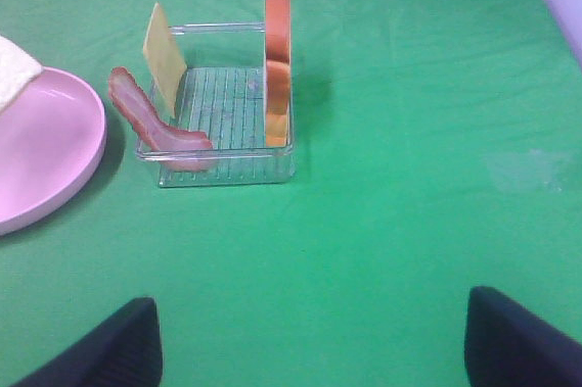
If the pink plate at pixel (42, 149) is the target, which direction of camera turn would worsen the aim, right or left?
right
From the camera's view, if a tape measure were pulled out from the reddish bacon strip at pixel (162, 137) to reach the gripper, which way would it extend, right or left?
right
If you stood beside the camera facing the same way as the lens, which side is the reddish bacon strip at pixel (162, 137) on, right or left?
left
